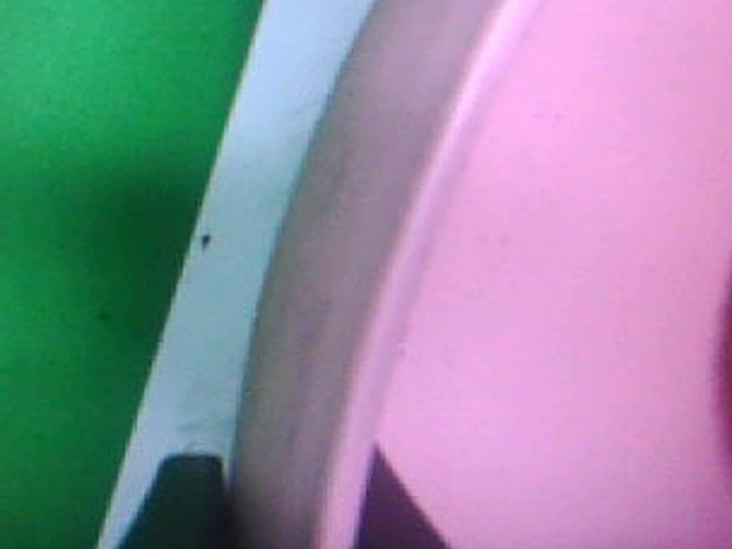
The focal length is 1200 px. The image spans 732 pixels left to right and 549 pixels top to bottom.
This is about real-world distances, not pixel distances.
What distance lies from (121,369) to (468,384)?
82 millimetres

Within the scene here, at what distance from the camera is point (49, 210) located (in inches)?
7.30

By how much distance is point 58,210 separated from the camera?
0.186 meters

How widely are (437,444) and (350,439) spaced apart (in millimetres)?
45

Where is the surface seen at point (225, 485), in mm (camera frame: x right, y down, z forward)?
(-13, 19, 111)

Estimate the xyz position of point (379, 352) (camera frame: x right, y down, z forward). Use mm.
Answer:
(1, 6, 90)

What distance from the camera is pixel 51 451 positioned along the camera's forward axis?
0.645 feet

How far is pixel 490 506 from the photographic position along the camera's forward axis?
143mm

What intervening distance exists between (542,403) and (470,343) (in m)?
0.016

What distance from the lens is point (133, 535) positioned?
0.096m

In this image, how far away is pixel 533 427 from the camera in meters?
0.146

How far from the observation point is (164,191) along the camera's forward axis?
0.644 feet

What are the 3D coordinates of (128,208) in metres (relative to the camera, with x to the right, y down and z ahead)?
(-0.039, -0.011, 0.193)

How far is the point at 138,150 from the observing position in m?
0.192

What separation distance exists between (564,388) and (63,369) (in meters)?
0.086

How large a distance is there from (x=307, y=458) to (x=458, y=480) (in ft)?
0.154

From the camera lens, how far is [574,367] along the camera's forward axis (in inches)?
5.85
